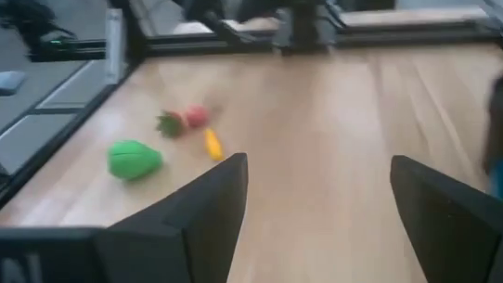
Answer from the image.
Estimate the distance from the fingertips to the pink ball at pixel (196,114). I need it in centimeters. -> 37.3
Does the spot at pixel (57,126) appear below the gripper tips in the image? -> no
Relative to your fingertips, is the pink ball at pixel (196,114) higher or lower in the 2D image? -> higher
